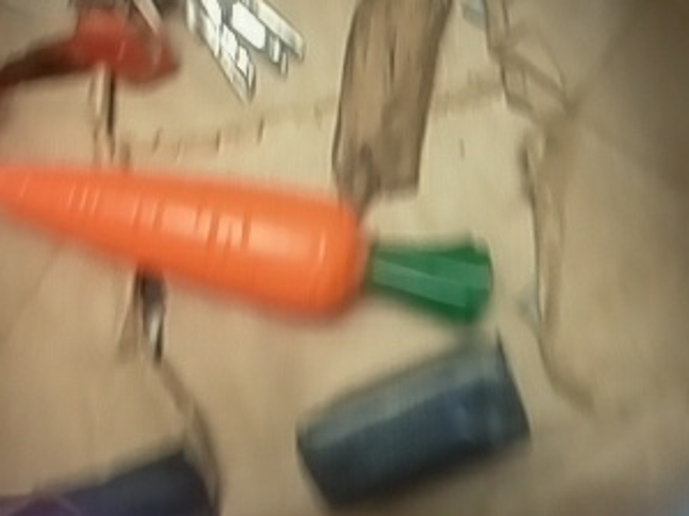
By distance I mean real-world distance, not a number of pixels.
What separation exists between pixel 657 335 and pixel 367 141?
3.58 inches

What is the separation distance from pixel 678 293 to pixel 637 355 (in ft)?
0.063

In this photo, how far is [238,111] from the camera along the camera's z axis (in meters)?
0.207

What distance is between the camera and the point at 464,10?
0.204 meters

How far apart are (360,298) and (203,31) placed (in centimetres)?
8.4

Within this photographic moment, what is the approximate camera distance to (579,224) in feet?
0.649

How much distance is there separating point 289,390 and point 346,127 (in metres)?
0.071

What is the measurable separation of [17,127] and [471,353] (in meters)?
0.136

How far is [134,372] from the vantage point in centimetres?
20.1

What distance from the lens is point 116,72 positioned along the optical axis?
207 mm

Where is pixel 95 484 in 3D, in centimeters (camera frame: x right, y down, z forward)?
(-6.4, 5.8, 19.3)

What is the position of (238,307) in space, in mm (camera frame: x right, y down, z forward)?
(-28, 13, 199)

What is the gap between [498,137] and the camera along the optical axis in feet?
0.664

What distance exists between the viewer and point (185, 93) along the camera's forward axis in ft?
0.681

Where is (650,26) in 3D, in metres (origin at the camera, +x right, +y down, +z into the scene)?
(0.080, -0.061, 0.196)

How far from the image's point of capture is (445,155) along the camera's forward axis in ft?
0.667

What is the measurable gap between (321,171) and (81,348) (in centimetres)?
7.9

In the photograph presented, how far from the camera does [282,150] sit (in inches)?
8.11
